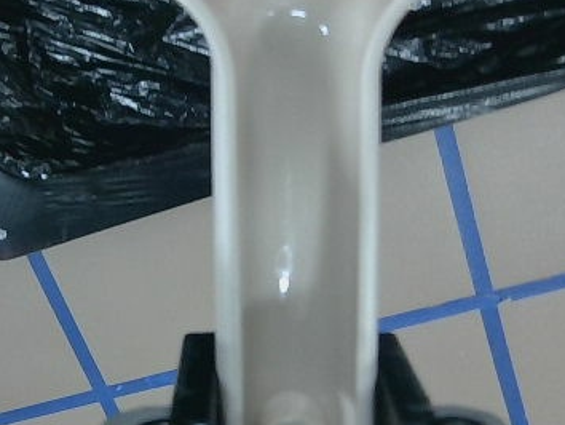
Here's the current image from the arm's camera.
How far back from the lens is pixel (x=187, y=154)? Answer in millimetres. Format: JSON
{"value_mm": 283}
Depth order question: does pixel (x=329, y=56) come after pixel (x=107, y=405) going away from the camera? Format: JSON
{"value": false}
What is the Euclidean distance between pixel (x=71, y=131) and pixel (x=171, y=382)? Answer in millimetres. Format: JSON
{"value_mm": 210}
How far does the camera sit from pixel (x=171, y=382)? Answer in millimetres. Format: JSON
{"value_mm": 449}
